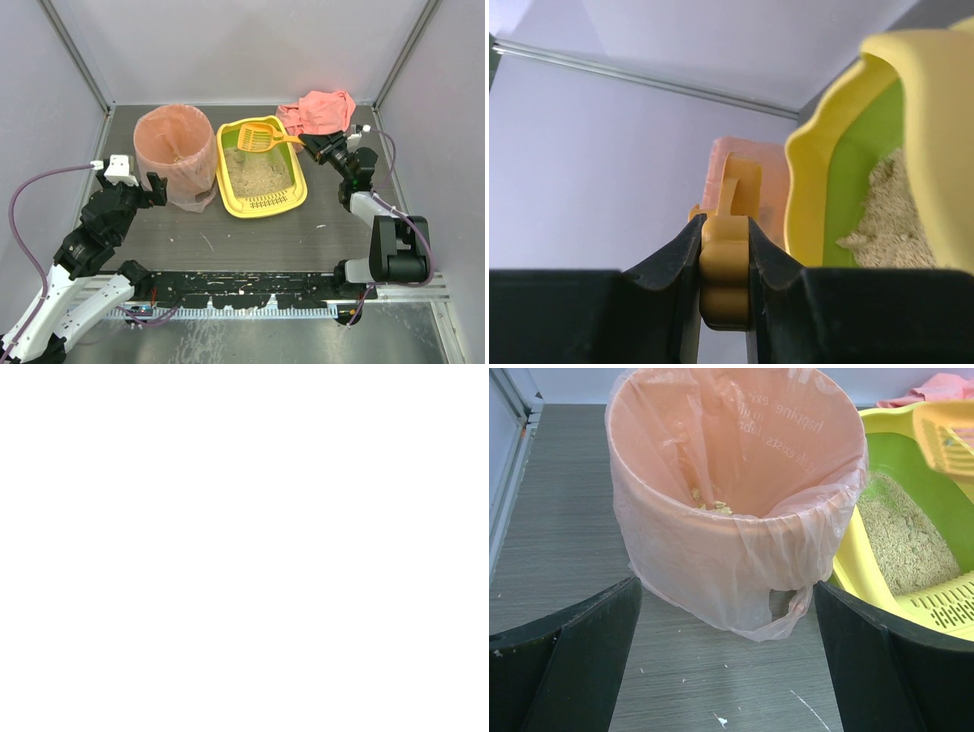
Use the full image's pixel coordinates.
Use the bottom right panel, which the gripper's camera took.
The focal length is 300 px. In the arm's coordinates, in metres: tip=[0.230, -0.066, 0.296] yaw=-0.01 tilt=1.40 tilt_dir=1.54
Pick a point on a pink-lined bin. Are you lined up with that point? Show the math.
Pink-lined bin: at (715, 519)
Spot straight below the gripper: (709, 667)
Error right in the image ≈ -0.005 m (measured parallel to the ground, though from here the point appears right of the landing spot)
Error up in the image ≈ 0.073 m
Image right, in the arm's axes = (cos(yaw), sin(yaw)) = (cos(-0.01), sin(-0.01)) = (1.000, -0.010)
Image up, in the arm's axes = (-sin(yaw), cos(yaw)) = (0.010, 1.000)
Move = error right · image right + error up · image up = -0.005 · (1.000, -0.010) + 0.073 · (0.010, 1.000) = (-0.004, 0.073) m
Goal = tip + move = (0.230, -0.066) + (-0.004, 0.073) = (0.226, 0.007) m
Distance to move = √((-0.004)² + 0.073²) = 0.073 m
Lined up (within 0.02 m)? 0.073 ≥ 0.02, so no
